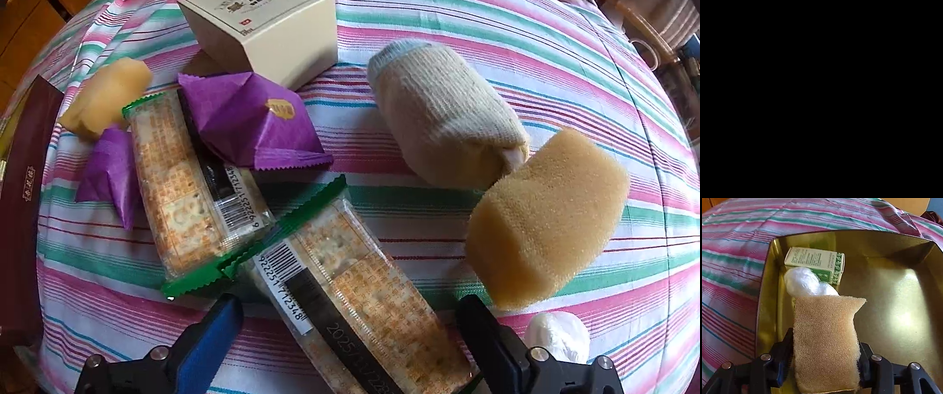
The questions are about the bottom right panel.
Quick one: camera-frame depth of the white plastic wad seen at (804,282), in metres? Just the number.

0.135

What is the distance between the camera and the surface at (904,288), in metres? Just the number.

0.182

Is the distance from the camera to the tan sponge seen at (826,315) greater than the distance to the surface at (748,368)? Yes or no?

Yes.

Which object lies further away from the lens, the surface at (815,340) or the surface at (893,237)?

surface at (893,237)

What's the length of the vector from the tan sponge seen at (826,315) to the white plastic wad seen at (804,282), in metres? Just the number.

0.053

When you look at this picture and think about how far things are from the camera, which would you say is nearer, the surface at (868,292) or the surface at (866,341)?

surface at (866,341)

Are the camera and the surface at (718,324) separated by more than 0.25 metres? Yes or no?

No.

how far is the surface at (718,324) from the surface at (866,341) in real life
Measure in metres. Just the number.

0.197

